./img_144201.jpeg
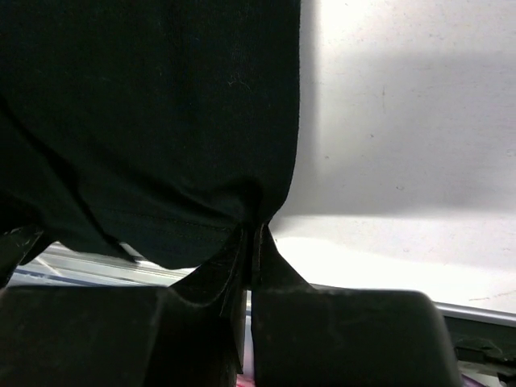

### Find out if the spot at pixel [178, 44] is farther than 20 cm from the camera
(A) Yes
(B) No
(B) No

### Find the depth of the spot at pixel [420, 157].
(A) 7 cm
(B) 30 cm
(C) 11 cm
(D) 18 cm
(C) 11 cm

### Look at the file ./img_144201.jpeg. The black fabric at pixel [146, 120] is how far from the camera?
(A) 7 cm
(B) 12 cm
(B) 12 cm

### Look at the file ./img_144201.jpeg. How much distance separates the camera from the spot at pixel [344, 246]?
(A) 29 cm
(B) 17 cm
(B) 17 cm

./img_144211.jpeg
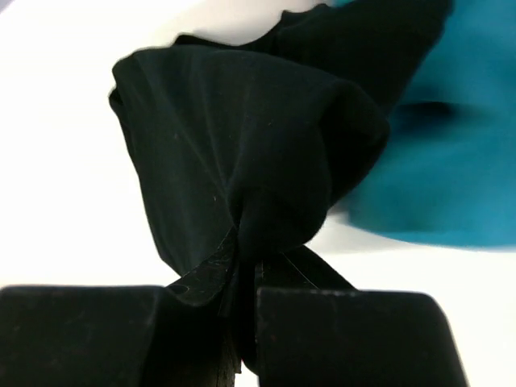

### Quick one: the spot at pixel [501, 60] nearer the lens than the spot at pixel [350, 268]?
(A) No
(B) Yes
(B) Yes

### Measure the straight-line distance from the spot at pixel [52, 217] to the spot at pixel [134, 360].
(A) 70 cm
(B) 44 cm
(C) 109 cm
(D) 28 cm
(B) 44 cm

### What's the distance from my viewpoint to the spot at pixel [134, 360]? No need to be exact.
3 cm

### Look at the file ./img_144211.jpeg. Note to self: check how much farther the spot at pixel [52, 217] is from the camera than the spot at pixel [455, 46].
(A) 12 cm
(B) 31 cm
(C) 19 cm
(C) 19 cm

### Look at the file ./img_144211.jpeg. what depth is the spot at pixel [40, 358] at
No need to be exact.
3 cm

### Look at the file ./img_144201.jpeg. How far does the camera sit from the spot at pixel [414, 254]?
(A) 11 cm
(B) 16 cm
(B) 16 cm

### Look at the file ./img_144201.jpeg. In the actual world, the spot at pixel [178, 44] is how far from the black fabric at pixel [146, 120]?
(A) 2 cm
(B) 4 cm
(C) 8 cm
(B) 4 cm

